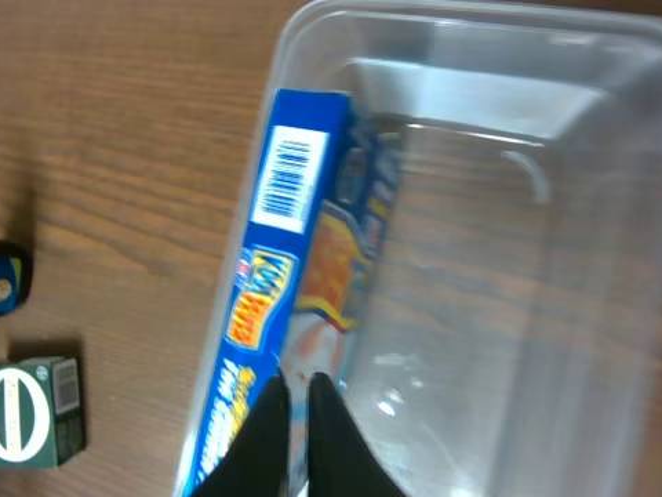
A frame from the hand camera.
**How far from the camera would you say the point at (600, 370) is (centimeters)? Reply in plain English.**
The range from the camera to the point at (600, 370) is 22.2 centimeters.

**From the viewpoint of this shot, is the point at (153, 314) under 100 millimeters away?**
nope

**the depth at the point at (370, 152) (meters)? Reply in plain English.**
The point at (370, 152) has a depth from the camera of 0.184 meters.

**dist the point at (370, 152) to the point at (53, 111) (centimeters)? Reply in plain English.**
Taking depth into account, the point at (370, 152) and the point at (53, 111) are 24.0 centimeters apart.

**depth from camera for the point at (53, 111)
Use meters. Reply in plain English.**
From the viewpoint of this photo, the point at (53, 111) is 0.292 meters away.

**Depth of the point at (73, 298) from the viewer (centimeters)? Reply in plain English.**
The point at (73, 298) appears at a camera distance of 28.3 centimeters.

